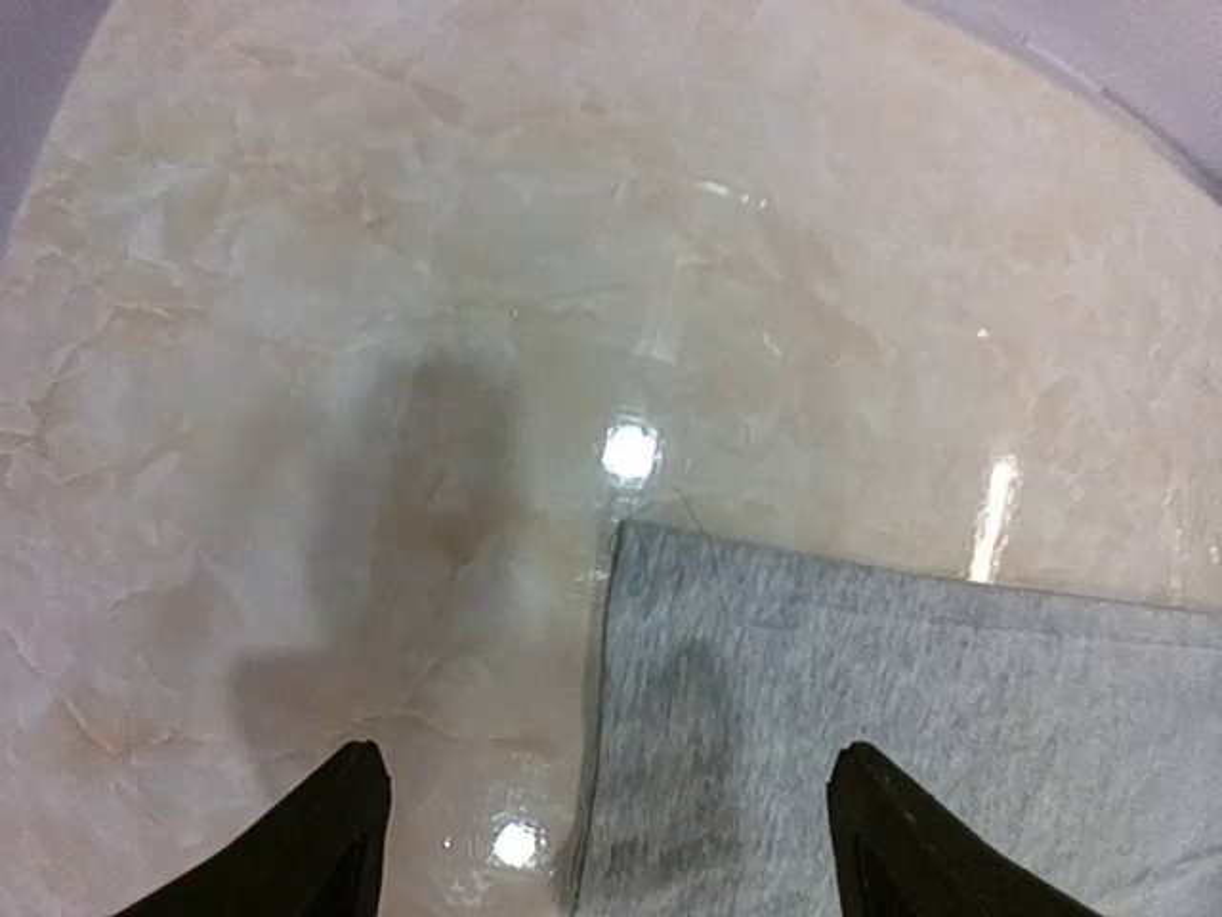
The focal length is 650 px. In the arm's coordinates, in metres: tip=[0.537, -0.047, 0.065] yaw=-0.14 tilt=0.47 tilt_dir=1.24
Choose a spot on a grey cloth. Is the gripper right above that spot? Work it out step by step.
Grey cloth: at (1058, 717)
Going straight down, the gripper lands at: (584, 668)
Offset right in the picture ≈ 0.158 m
Offset up in the picture ≈ -0.035 m
Picture right, in the arm's axes = (cos(yaw), sin(yaw)) = (cos(-0.14), sin(-0.14)) = (0.990, -0.140)
Picture up, in the arm's axes = (-sin(yaw), cos(yaw)) = (0.140, 0.990)
Move = offset right · picture right + offset up · picture up = 0.158 · (0.990, -0.140) + (-0.035) · (0.140, 0.990) = (0.152, -0.057) m
Goal = tip + move = (0.537, -0.047) + (0.152, -0.057) = (0.689, -0.104) m
Distance to move = √(0.152² + (-0.057)²) = 0.162 m
Lined up (within 0.02 m)? 0.162 ≥ 0.02, so no
